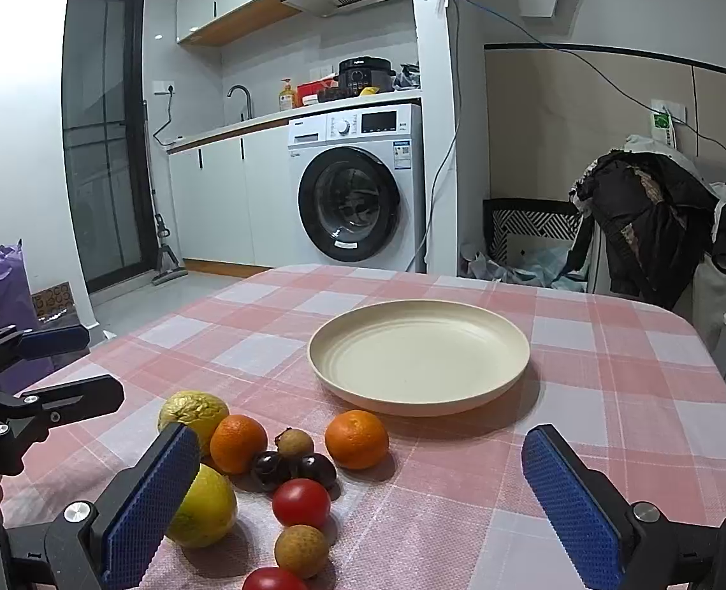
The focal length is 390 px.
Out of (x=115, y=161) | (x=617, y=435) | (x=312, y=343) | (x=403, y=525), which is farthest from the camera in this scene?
(x=115, y=161)

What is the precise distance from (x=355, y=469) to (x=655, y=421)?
233mm

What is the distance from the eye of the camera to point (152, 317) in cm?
173.4

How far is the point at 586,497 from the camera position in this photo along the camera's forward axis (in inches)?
2.62

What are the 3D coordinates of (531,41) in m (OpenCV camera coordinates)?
(0.782, -1.203, 1.428)

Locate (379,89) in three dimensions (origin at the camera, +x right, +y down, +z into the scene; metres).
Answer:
(0.073, -0.909, 1.556)

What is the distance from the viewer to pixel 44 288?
1.202 meters

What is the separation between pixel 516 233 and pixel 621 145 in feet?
2.263

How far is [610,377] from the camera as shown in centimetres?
29.4

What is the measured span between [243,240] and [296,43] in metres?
1.304

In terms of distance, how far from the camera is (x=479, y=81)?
1.492m

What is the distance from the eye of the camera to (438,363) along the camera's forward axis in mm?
342

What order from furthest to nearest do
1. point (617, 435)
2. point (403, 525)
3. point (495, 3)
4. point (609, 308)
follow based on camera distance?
point (495, 3)
point (609, 308)
point (617, 435)
point (403, 525)

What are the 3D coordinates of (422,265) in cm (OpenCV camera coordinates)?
(23.7, -11.7, 153.2)

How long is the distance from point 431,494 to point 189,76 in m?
2.849

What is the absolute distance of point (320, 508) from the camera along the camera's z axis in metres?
0.177

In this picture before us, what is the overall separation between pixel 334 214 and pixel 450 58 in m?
0.823

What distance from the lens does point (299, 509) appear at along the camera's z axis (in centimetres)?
17.3

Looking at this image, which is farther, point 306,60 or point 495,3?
point 306,60

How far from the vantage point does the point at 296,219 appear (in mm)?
1723

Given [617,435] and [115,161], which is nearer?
[617,435]

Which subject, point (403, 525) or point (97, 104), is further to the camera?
point (97, 104)

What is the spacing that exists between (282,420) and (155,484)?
0.704ft
